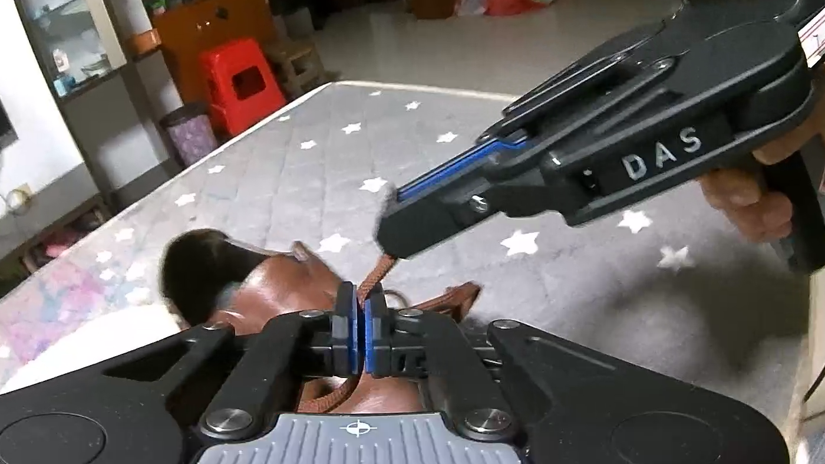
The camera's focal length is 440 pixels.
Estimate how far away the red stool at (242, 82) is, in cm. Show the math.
Physical size: about 35.0 cm
Endpoints: (210, 98), (270, 69)
Size in the image = sqrt((270 - 210)^2 + (98 - 69)^2) = 67 px
Depth = focal length * physical size / size in the image = 440 * 35.0 / 67 = 229.9 cm
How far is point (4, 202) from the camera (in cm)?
169.6
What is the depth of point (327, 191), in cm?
42.5
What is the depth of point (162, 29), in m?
2.029
